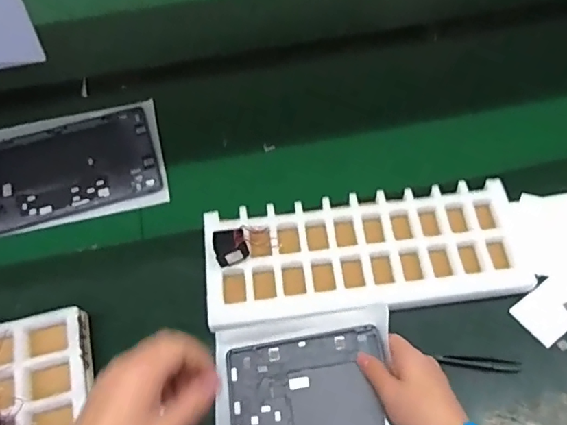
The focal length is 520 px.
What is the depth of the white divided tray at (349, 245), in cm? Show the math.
Edge pixels: (206, 273), (521, 235)
Real span: about 37.8 cm
Span in the image = sqrt((521 - 206)^2 + (273 - 235)^2) = 317 px
Depth = focal length * real span / span in the image = 520 * 37.8 / 317 = 62.0 cm
